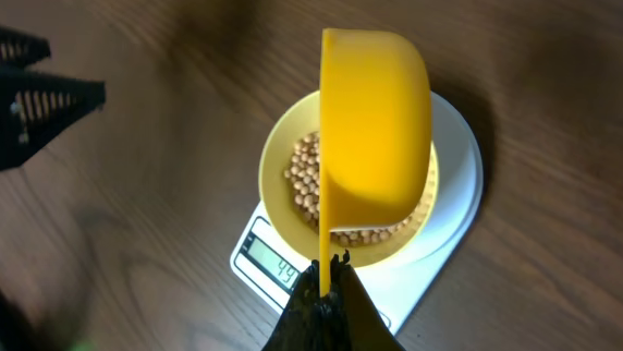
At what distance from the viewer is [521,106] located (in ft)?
0.874

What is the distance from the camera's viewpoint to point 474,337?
264 millimetres

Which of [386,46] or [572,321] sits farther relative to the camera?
[572,321]

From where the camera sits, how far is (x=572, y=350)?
0.789ft

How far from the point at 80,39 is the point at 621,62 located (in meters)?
0.593

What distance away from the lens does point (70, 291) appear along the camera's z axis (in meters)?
0.435

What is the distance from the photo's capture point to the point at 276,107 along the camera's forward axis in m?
0.349

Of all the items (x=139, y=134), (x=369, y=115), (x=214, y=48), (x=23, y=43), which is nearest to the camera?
(x=369, y=115)

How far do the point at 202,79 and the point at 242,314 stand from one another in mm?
250

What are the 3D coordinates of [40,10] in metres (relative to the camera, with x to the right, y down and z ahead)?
(-0.400, -0.244, 0.519)

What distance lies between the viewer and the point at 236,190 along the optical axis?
357mm

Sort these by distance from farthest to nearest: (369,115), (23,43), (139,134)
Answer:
(139,134)
(23,43)
(369,115)

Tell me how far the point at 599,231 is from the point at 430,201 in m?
0.138

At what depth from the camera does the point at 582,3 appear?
10.14 inches

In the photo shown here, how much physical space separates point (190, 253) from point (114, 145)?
173 mm

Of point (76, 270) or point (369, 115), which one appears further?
point (76, 270)

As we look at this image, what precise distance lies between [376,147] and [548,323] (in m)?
0.246

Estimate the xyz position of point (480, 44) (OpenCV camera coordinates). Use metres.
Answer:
(0.138, -0.107, 0.282)

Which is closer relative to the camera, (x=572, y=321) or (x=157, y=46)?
(x=572, y=321)

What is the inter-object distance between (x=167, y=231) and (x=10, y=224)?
284mm

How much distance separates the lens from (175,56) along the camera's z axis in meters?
0.407

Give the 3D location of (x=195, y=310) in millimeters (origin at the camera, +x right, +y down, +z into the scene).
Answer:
(-117, 136, 361)

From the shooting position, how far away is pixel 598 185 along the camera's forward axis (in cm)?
24.3
